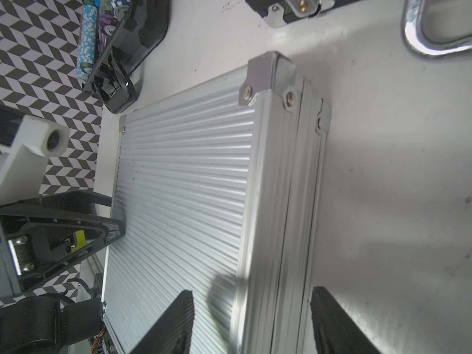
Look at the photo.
Looking down the gripper's axis, the fingertips are behind the dark-grey case at pixel (138, 36) by 304 mm.
In gripper coordinates, the offset from the fingertips to the small ribbed silver case at pixel (187, 189) is 33 mm to the left, 27 mm up and 49 mm forward.
Along its own axes, the gripper should go toward the silver handle at pixel (448, 45) by 94 mm to the right and 100 mm up.
The arm's lateral step to align the jaws with the dark-grey case at pixel (138, 36) is 150 mm to the left.
To point right at the dark-grey case at pixel (138, 36), the image-frame shift for the gripper is up.
